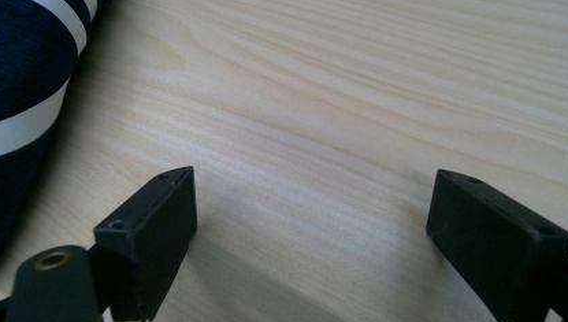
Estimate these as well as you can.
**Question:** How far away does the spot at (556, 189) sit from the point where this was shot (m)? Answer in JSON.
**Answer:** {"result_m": 0.112}

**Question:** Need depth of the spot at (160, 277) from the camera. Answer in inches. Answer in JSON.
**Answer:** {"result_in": 2.7}

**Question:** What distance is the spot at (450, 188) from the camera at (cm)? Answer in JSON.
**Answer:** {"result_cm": 8.1}

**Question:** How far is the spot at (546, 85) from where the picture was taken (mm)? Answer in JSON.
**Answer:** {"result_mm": 134}

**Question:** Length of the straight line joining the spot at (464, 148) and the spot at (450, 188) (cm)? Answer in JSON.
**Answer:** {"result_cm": 5.0}

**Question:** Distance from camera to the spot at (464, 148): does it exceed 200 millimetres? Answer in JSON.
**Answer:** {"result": false}

